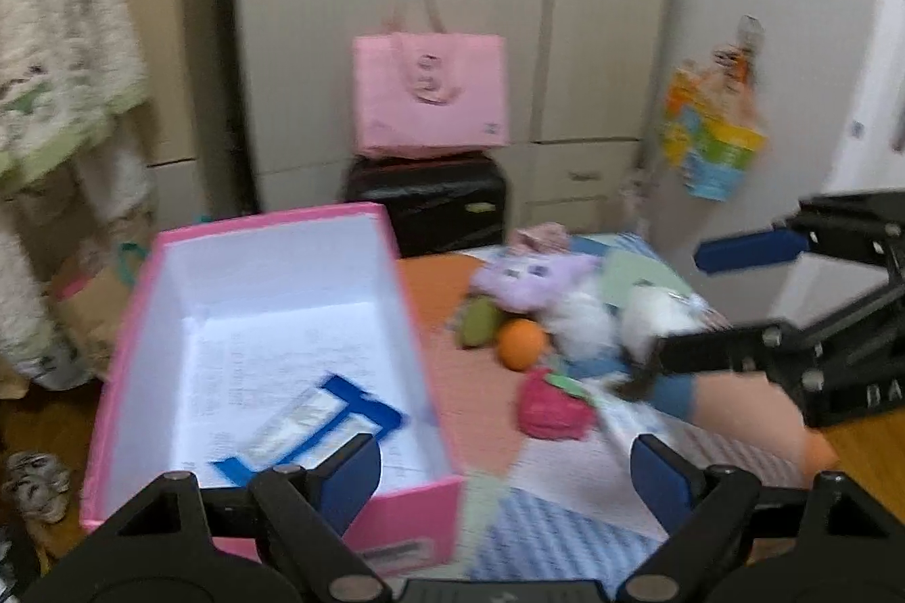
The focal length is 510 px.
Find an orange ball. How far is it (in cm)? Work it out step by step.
Pixel: (521, 344)
Edges: (500, 363), (539, 325)
Apparent span = √((539 − 500)² + (363 − 325)²) = 54 px
Actual span ≈ 4.6 cm
Depth = focal length × actual span / apparent span = 510 × 4.6 / 54 = 43.4 cm
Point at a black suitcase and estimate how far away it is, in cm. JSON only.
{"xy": [428, 205], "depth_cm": 99.7}
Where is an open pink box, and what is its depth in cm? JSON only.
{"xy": [157, 286], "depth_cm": 34.1}
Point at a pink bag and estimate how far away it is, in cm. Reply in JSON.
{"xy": [431, 97], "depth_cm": 95.0}
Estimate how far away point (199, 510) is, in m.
0.072
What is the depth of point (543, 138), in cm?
123.8
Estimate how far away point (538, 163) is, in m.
1.282
